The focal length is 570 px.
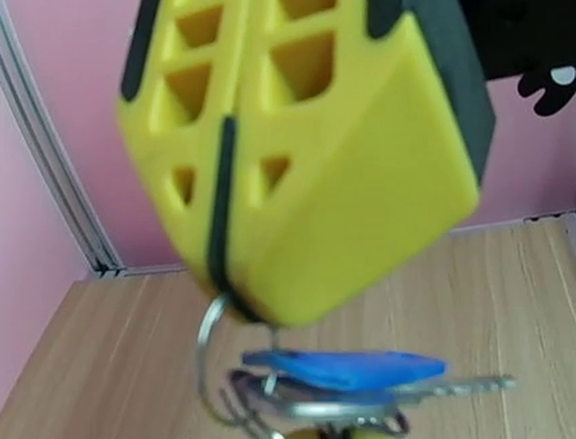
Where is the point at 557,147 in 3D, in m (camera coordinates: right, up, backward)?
(0.337, 0.086, -0.646)

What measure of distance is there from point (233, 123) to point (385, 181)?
0.069 feet

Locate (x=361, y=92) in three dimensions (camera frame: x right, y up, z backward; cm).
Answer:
(0.8, 1.5, -6.4)

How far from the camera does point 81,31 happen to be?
26.48 inches

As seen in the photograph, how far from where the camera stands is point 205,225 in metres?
0.069

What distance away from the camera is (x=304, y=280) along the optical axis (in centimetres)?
7.1

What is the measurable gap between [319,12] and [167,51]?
1.00 inches

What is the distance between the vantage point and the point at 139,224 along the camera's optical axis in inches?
33.15

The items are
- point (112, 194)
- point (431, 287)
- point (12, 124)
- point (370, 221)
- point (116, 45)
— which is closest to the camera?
point (370, 221)

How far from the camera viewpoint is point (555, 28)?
106 mm

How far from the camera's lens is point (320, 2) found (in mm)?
76

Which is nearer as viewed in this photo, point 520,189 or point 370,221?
point 370,221

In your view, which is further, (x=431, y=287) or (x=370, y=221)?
(x=431, y=287)

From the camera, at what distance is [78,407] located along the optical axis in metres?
0.597

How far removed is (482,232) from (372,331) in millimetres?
187

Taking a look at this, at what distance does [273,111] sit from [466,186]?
0.029 m

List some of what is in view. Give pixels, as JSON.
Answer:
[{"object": "blue key", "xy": [349, 368]}, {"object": "metal rings", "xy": [226, 385]}]

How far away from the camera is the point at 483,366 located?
0.485 metres
